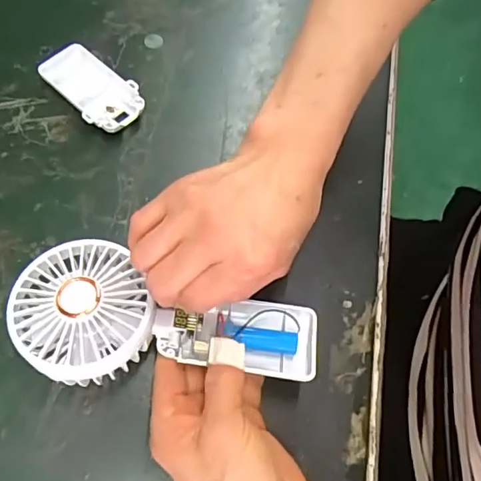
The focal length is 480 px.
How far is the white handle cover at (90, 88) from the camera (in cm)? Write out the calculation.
Edges: (48, 58), (136, 119)
Real size ≈ 8.9 cm
Size in pixels = sqrt((136 - 48)^2 + (119 - 58)^2) = 107 px
Distance = focal length * real size / size in pixels = 480 * 8.9 / 107 = 39.9 cm
